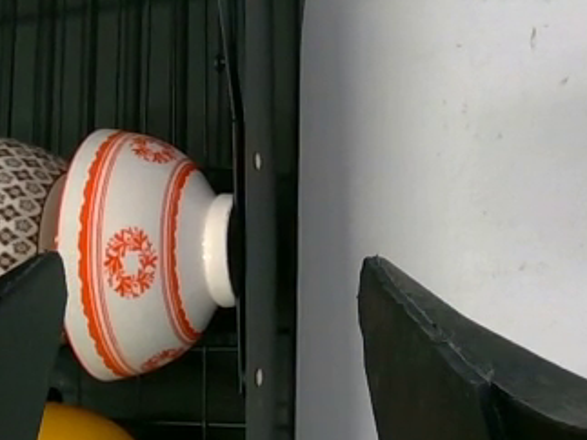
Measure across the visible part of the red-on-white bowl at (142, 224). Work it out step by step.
Real span ≈ 10.1 cm
Opposite edges: (142, 134), (147, 371)
Apparent span = sqrt((147 - 142)^2 + (371 - 134)^2) = 237 px
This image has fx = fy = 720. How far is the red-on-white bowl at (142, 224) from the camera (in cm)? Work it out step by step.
Distance from the camera = focal length * real span / apparent span = 720 * 10.1 / 237 = 30.7 cm
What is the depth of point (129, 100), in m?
0.42
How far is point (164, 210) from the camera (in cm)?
29.0
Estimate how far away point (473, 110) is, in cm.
38.3
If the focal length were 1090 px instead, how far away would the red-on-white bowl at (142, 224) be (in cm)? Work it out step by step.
Distance from the camera = focal length * real span / apparent span = 1090 * 10.1 / 237 = 46.5 cm
